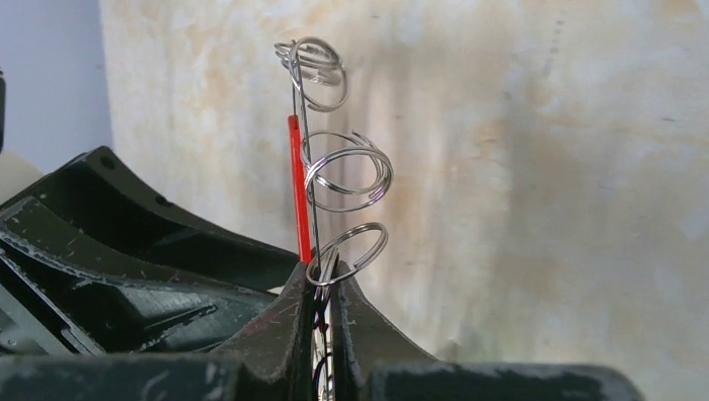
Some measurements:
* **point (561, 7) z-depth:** 126 mm
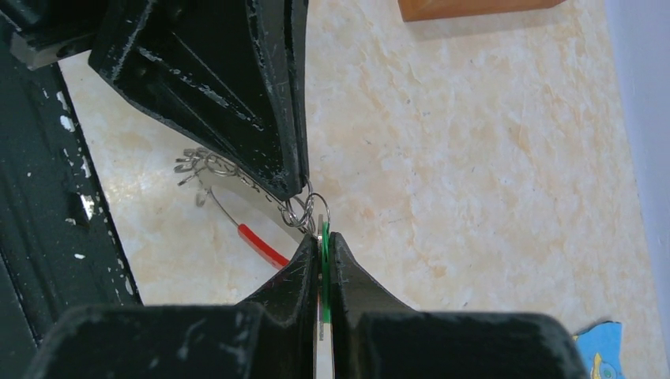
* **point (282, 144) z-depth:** 130 mm
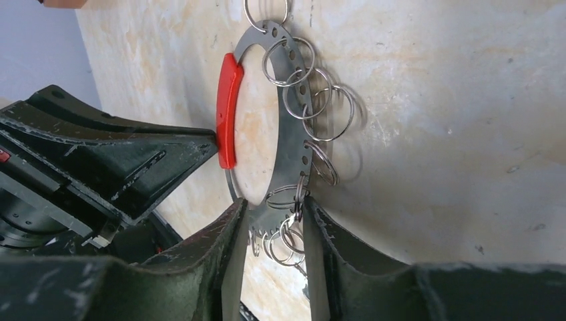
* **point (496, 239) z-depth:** 88 mm
